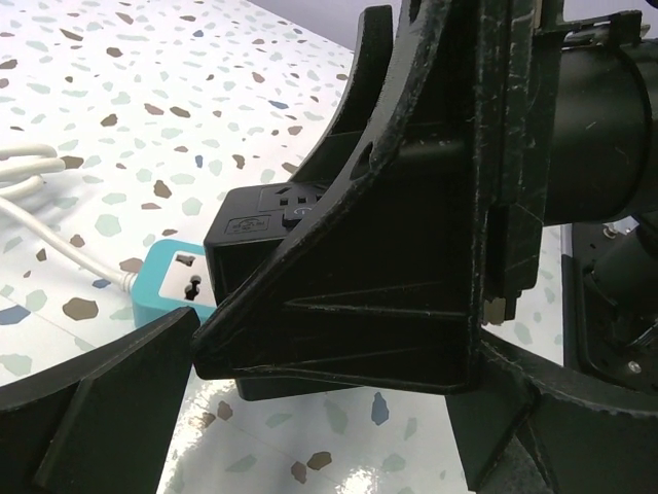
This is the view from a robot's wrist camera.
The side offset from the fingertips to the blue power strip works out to 9.0 centimetres left.
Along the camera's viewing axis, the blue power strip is 21.4 centimetres out.
